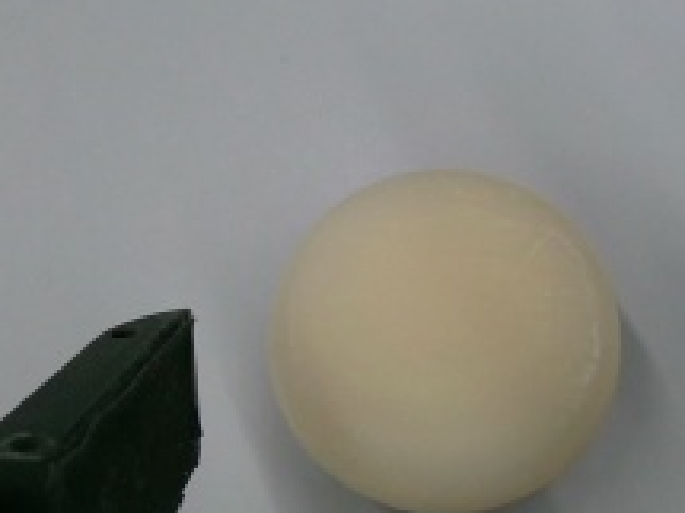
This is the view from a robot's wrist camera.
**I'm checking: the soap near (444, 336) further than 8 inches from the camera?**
no

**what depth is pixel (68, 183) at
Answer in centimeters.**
Around 18.3 centimeters.

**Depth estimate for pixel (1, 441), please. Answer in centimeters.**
Roughly 6.3 centimeters.

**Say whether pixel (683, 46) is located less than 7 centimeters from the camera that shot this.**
no

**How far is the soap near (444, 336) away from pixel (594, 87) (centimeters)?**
Approximately 8.8 centimeters.

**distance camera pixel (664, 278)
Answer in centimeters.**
15.4 centimeters, roughly.

